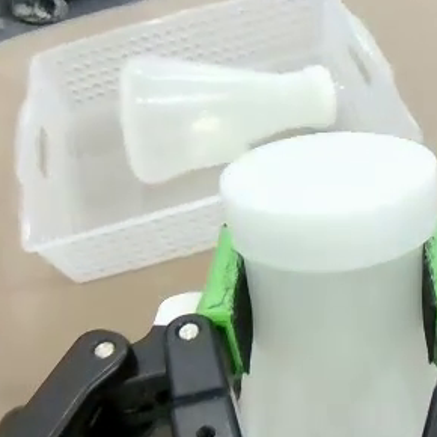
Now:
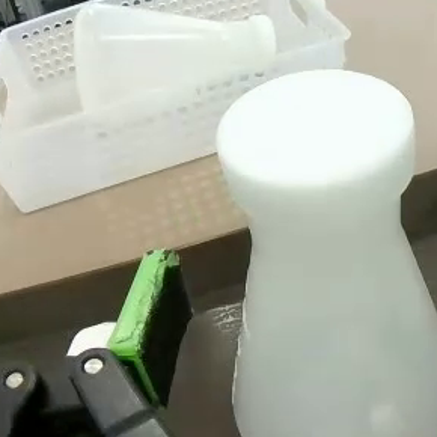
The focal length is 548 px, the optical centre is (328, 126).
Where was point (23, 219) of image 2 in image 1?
[77, 288]
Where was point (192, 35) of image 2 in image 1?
[246, 95]
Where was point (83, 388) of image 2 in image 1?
on the gripper
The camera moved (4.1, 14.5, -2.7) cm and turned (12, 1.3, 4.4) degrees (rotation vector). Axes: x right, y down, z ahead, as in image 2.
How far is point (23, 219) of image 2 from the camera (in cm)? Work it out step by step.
Match in image 1: (77, 288)
Lens distortion: too large to triangulate
Estimated depth ≈ 36.6 cm
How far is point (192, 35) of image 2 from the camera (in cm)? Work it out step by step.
Match in image 1: (246, 95)
Lens distortion: too large to triangulate
Estimated depth ≈ 43.9 cm
